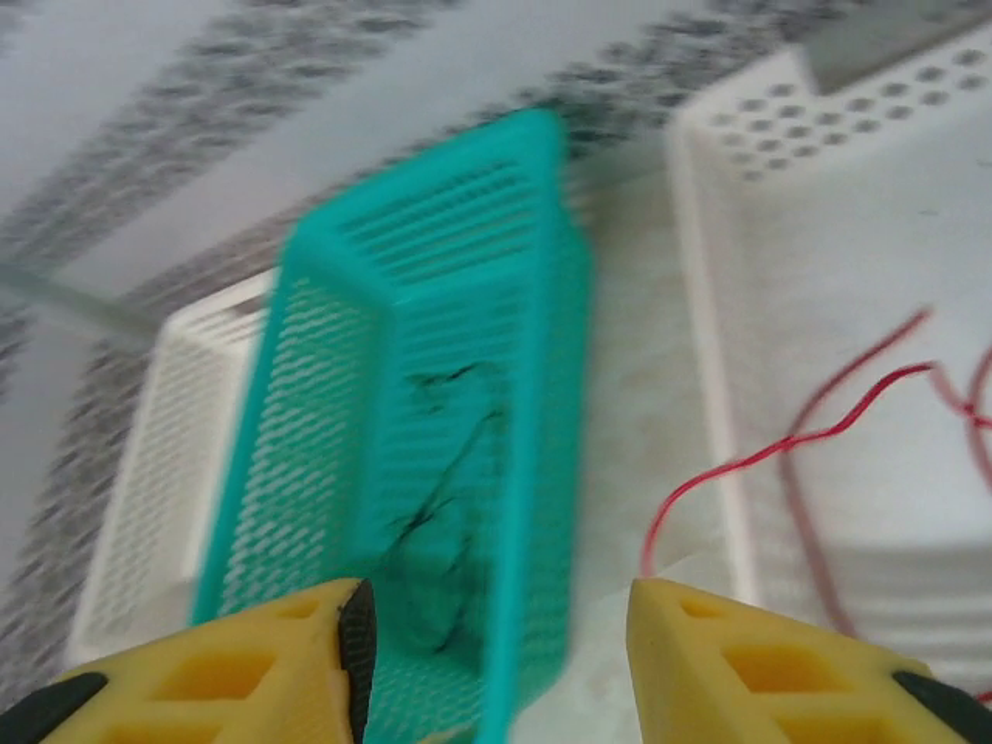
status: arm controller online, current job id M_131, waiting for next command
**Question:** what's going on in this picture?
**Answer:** a yellow two-fingered gripper hovers over some plastic baskets, a teal one with dark strands in it and a white one with red cord.

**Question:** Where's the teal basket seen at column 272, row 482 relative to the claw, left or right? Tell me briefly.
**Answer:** Left, no doubt.

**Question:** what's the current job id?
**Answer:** M_131

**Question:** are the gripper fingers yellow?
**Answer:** yes, they're yellow

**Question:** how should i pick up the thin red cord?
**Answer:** pinch it gently where it sticks up and lift slowly so it doesn't snag or tangle.

